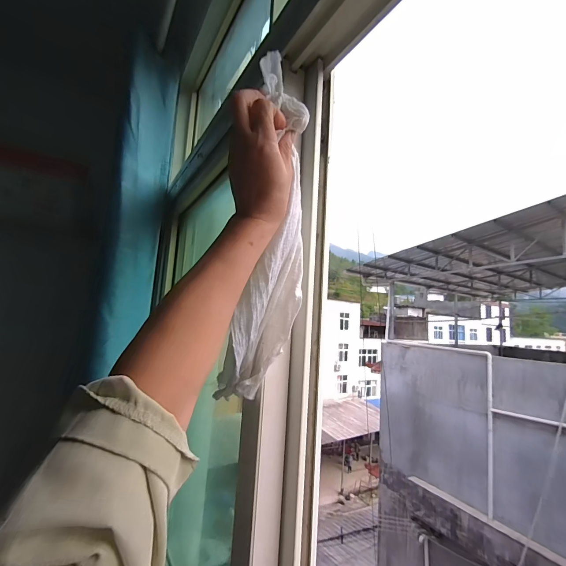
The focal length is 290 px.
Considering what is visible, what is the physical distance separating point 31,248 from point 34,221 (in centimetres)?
37.1

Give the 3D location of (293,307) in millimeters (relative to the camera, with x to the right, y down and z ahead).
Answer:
(13, 30, 374)

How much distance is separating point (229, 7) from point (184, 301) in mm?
956

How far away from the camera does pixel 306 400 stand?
0.38m

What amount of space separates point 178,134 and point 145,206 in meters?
0.36

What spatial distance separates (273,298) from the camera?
0.38 metres

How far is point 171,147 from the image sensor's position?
1.06 m

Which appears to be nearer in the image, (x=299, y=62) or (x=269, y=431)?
(x=269, y=431)

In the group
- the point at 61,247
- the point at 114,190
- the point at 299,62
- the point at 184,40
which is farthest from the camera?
the point at 61,247

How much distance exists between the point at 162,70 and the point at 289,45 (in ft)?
2.76

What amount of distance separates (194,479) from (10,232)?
1.57 meters

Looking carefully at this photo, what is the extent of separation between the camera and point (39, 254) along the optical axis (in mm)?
1888

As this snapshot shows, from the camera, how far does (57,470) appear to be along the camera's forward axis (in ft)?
0.54

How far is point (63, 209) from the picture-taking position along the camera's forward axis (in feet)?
4.97

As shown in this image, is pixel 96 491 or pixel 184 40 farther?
pixel 184 40

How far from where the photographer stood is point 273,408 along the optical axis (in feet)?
1.28

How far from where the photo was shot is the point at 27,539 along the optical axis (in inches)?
5.50

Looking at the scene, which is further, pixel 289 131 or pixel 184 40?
pixel 184 40

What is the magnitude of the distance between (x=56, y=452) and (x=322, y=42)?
1.729ft

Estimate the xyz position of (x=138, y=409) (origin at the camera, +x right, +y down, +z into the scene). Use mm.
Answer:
(-93, 81, 189)

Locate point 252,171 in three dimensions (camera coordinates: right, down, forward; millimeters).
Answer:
(-32, -115, 304)

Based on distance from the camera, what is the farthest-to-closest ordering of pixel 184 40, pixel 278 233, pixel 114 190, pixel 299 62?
pixel 184 40 → pixel 114 190 → pixel 299 62 → pixel 278 233

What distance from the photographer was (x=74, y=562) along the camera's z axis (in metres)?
0.14
